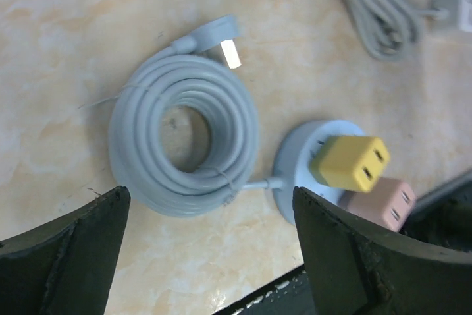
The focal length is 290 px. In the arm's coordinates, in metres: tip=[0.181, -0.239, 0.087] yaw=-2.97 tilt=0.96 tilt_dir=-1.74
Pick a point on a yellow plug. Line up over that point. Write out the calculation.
Yellow plug: at (351, 159)
Spot straight below the gripper: (187, 188)
Offset right in the image ≈ 0.123 m
Offset up in the image ≈ 0.018 m
Image right, in the arm's axes = (cos(yaw), sin(yaw)) = (cos(-2.97), sin(-2.97)) = (-0.985, -0.171)
Image up, in the arm's axes = (-sin(yaw), cos(yaw)) = (0.171, -0.985)
Move = offset right * image right + offset up * image up = 0.123 * (-0.985, -0.171) + 0.018 * (0.171, -0.985) = (-0.118, -0.039) m
New position = tip + move = (0.181, -0.239) + (-0.118, -0.039) = (0.063, -0.278) m
Length of the move = sqrt((-0.118)^2 + (-0.039)^2) = 0.124 m
Already lined up (within 0.02 m)? 0.124 >= 0.02, so no
